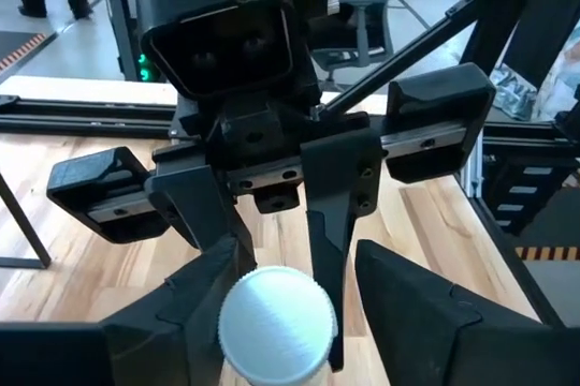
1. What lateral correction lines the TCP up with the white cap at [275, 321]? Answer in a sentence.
The side offset from the fingertips to the white cap at [275, 321] works out to 0.4 inches left.
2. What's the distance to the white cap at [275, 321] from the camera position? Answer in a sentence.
The distance between the lens and the white cap at [275, 321] is 3.1 inches.
